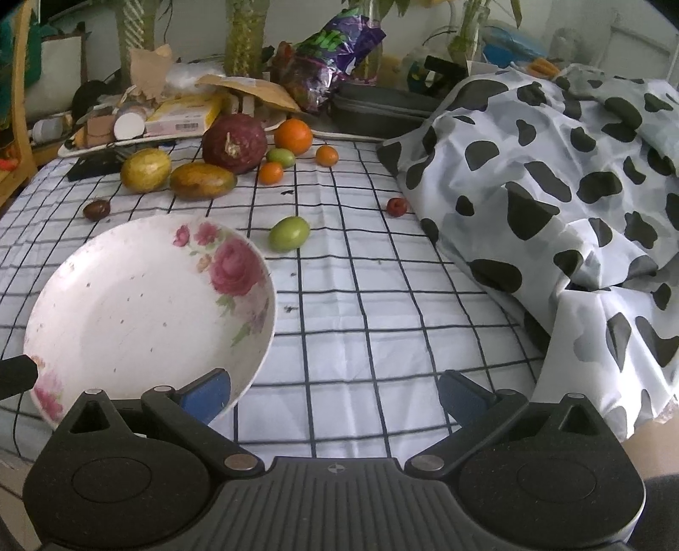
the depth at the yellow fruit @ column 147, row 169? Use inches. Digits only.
11.3
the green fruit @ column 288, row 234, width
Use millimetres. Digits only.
37
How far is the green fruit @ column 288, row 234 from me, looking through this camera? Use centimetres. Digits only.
26.7
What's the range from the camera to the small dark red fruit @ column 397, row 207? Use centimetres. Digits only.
33.5
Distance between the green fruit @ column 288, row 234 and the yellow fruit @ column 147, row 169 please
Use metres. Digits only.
0.190
